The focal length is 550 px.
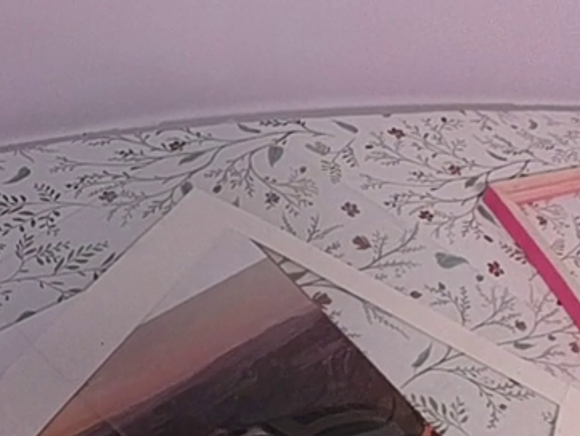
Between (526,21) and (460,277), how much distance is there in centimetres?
37.3

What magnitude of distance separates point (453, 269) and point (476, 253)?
0.035 meters

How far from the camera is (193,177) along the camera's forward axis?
0.485m

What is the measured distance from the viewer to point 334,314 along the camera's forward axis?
1.331ft

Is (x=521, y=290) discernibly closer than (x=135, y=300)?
No

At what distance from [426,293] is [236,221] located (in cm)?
16.7

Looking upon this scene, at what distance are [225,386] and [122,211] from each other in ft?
0.598

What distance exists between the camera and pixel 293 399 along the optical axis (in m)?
0.345

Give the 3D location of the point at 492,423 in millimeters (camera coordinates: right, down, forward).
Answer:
(150, 144, 359)

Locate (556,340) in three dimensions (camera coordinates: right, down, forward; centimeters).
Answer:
(22.9, 9.8, 42.2)

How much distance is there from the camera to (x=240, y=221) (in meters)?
0.454

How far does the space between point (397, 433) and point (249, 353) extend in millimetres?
115

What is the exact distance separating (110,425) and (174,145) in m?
0.286

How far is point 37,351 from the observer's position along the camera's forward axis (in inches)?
13.17

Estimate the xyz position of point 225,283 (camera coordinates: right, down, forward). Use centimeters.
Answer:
(-4.8, 4.9, 40.4)

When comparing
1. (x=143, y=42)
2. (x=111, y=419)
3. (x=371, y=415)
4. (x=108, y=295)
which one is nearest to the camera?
(x=111, y=419)

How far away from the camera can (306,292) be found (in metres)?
0.415

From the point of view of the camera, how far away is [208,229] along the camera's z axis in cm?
44.1

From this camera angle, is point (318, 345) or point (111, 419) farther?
point (318, 345)

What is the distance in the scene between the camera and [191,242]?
16.91 inches

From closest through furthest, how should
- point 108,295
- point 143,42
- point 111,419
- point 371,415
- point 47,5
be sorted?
point 111,419 → point 371,415 → point 108,295 → point 47,5 → point 143,42

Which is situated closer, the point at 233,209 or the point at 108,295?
the point at 108,295

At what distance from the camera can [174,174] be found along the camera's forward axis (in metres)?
0.486
